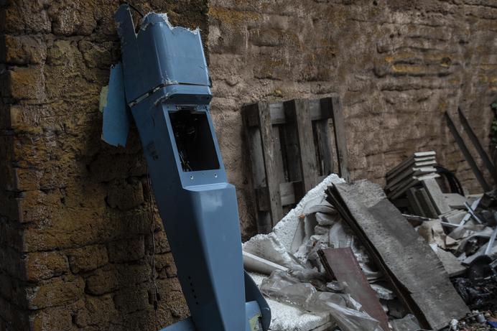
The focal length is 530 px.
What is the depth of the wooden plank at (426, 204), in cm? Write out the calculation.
Edge pixels: (416, 188), (436, 218)
Real size ~ 35.7 cm
Size in pixels = sqrt((436 - 416)**2 + (218 - 188)**2) = 36 px
Depth = focal length * real size / size in pixels = 530 * 35.7 / 36 = 525.6 cm
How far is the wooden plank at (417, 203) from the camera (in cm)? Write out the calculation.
Edge pixels: (410, 187), (421, 216)
Real size ~ 31.6 cm
Size in pixels = sqrt((421 - 410)**2 + (216 - 187)**2) = 31 px
Depth = focal length * real size / size in pixels = 530 * 31.6 / 31 = 540.3 cm
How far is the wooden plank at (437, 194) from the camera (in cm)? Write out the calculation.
Edge pixels: (428, 178), (445, 213)
Real size ~ 38.8 cm
Size in pixels = sqrt((445 - 428)**2 + (213 - 178)**2) = 39 px
Depth = focal length * real size / size in pixels = 530 * 38.8 / 39 = 527.3 cm
